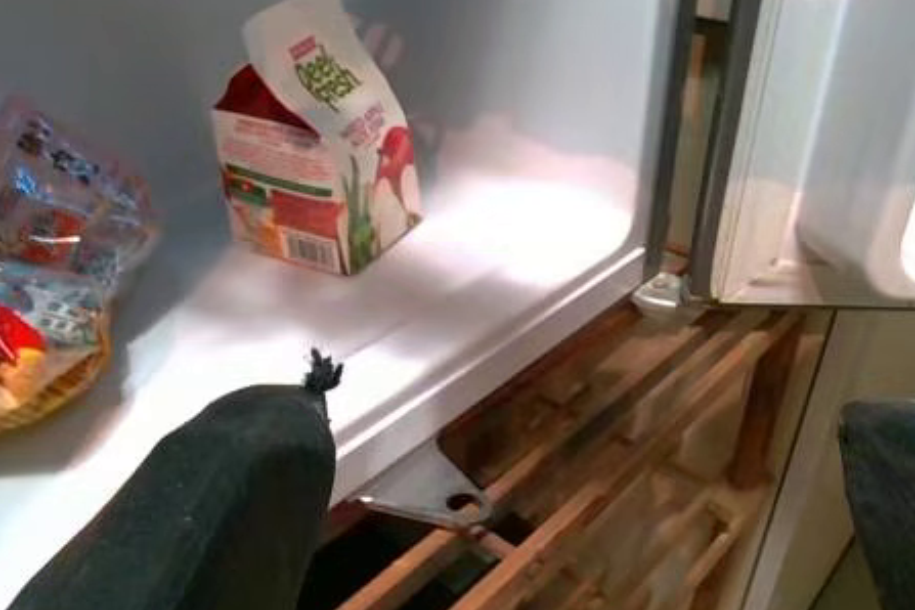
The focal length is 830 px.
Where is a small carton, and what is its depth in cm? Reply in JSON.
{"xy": [312, 136], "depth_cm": 33.4}
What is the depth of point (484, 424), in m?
0.369
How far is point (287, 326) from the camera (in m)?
0.340
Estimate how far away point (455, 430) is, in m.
0.353
